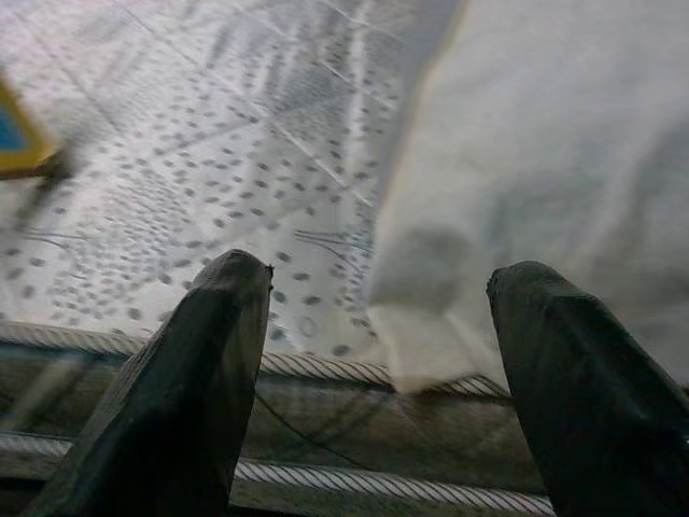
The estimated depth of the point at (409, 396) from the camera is 20 centimetres.
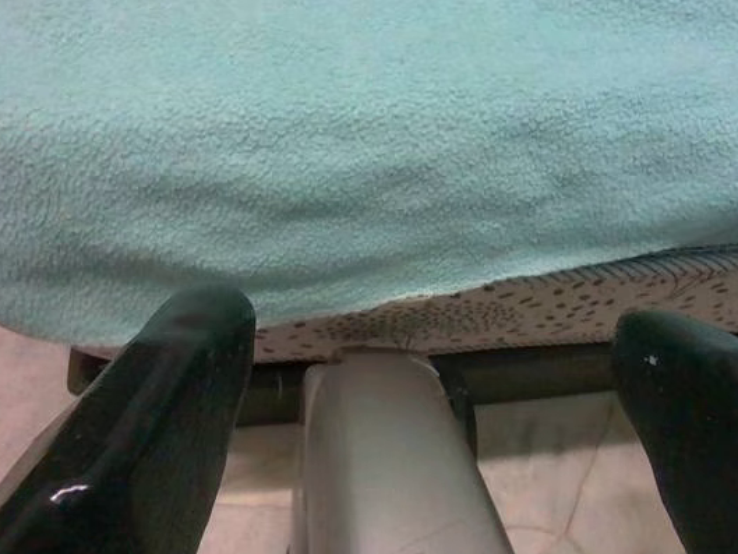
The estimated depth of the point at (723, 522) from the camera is 7 centimetres.
